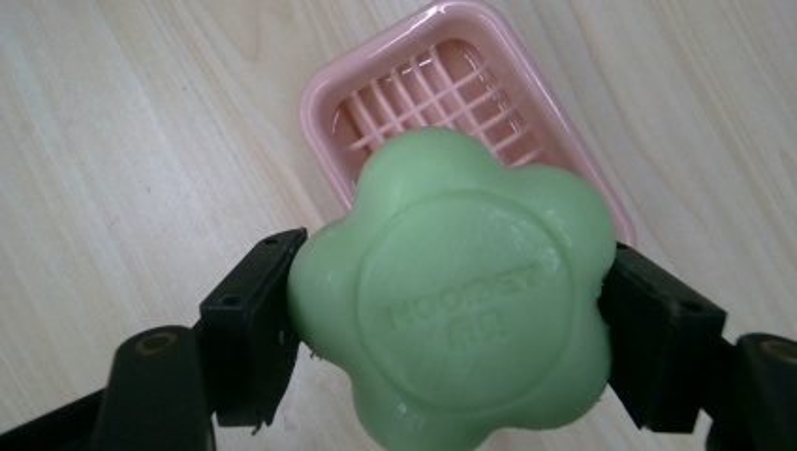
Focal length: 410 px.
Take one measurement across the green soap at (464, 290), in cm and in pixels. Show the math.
True span ≈ 5.6 cm
Edges: (290, 284), (596, 295)
Span in the image = sqrt((596 - 290)^2 + (295 - 284)^2) = 306 px
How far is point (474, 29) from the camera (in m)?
0.147
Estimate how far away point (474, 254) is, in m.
0.066
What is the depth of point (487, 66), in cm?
15.1
